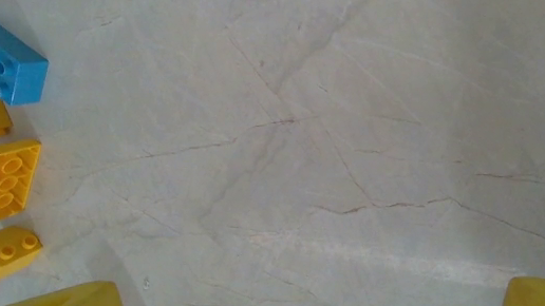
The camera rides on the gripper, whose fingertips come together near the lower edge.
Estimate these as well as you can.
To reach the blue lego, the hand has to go left.
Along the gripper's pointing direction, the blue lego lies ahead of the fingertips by 17.2cm.
